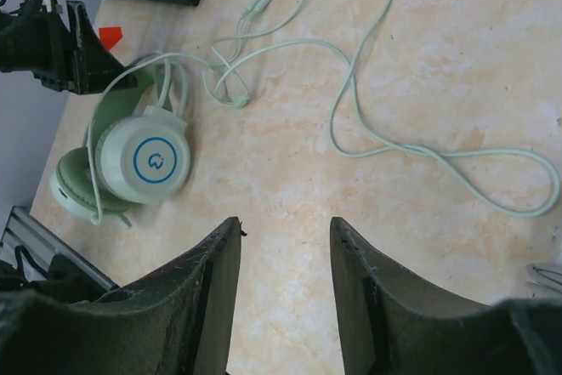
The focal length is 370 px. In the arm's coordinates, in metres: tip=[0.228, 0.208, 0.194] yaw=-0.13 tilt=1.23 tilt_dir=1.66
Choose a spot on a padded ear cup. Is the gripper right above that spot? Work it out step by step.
Padded ear cup: at (73, 166)
Where the gripper would land: (408, 254)
Offset right in the picture: about -0.341 m
Offset up in the picture: about 0.105 m
Picture right, in the arm's axes = (cos(yaw), sin(yaw)) = (cos(-0.13), sin(-0.13)) = (0.992, -0.130)
Picture up, in the arm's axes = (-sin(yaw), cos(yaw)) = (0.130, 0.992)
Move = offset right * picture right + offset up * picture up = -0.341 * (0.992, -0.130) + 0.105 * (0.130, 0.992) = (-0.325, 0.148) m
Goal = tip + move = (0.228, 0.208) + (-0.325, 0.148) = (-0.097, 0.356) m
Distance to move = sqrt((-0.325)^2 + 0.148^2) = 0.357 m
Lined up (within 0.02 m)? 0.357 >= 0.02, so no
